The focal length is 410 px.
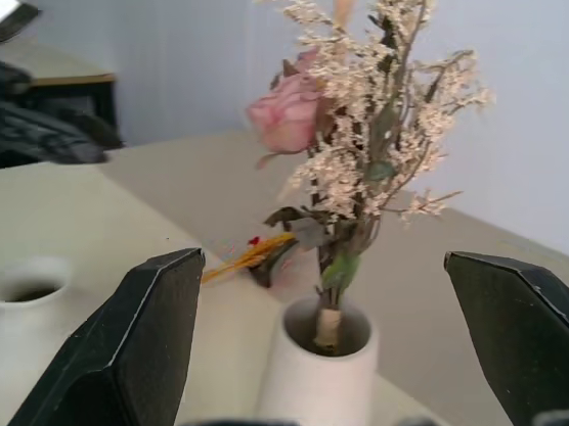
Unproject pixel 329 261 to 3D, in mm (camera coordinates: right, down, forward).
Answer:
(24, 26, 214)

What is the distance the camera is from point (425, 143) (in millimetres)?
192

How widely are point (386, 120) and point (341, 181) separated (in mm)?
35

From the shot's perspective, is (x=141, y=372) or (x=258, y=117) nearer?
(x=141, y=372)

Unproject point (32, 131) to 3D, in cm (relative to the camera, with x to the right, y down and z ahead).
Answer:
(-14.7, -4.8, 23.8)

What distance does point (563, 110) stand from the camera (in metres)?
0.538

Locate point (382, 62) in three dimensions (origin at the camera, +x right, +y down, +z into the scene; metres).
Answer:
(0.043, -0.067, 0.179)

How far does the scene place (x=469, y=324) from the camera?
0.093 m

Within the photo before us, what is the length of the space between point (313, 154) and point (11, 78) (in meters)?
0.185

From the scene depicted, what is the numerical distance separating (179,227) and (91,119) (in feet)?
1.079

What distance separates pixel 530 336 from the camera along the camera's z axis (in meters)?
0.070

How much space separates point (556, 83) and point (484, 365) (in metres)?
0.595

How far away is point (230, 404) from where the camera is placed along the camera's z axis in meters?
0.324

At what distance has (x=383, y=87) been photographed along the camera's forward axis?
17.8 cm

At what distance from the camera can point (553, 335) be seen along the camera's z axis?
0.065 meters

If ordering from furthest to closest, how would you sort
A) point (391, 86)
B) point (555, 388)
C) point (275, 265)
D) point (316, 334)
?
point (275, 265) → point (316, 334) → point (391, 86) → point (555, 388)

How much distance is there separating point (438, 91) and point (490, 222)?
525mm

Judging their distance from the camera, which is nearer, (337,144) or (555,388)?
(555,388)

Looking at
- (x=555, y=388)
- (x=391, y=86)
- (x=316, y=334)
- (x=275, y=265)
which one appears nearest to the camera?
(x=555, y=388)

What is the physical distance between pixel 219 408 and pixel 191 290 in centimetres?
26.6

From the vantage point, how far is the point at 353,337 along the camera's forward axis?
9.30 inches

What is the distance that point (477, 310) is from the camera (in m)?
0.089

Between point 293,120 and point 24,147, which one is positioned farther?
point 24,147
